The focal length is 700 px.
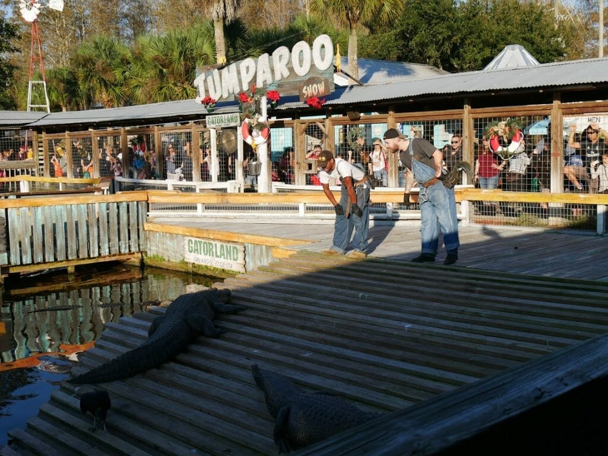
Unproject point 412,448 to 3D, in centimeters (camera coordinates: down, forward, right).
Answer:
(38, 119, 18)

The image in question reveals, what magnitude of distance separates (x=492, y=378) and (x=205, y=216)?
13.6 metres

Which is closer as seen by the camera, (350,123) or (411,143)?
(411,143)

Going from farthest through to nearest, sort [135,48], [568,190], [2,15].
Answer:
[2,15]
[135,48]
[568,190]

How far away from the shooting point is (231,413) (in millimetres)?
5180

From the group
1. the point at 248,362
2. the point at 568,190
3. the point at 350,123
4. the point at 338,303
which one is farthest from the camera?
the point at 350,123

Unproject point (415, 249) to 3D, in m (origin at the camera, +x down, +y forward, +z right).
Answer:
(0.30, 9.60, 1.53)

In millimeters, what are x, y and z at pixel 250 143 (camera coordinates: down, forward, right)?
(-2065, 17219, -1321)

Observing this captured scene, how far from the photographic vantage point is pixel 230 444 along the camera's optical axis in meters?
4.73

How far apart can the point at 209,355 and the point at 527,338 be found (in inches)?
111

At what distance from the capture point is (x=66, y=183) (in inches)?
942

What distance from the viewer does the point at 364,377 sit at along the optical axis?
216 inches

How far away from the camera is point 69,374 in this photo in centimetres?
806

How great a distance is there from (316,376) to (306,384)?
0.16 meters

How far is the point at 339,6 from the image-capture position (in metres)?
23.0

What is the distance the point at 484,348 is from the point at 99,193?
584 inches

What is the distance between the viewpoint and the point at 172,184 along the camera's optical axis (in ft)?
61.4

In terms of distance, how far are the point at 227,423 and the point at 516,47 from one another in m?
22.1

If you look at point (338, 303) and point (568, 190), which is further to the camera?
point (568, 190)

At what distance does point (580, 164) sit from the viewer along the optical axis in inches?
518

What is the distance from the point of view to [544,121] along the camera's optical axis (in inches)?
555

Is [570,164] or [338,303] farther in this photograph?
[570,164]

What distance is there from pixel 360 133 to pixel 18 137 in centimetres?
1768
